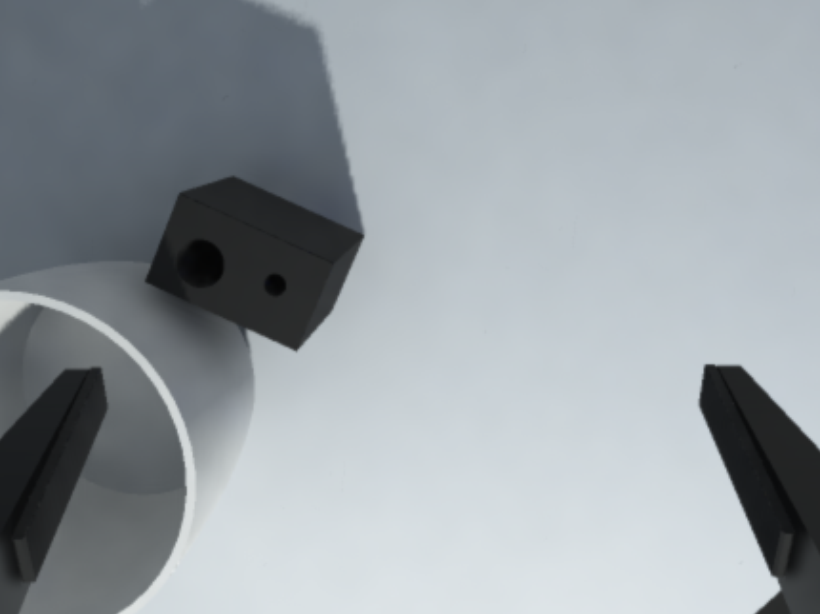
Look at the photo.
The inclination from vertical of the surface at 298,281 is 90°.
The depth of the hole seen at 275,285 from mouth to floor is 1.8 cm.
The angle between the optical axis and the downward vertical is 14°.
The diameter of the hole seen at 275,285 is 0.9 cm.
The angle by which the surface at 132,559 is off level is 86°.
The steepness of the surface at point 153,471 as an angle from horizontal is 0°.
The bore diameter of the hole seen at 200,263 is 1.9 cm.
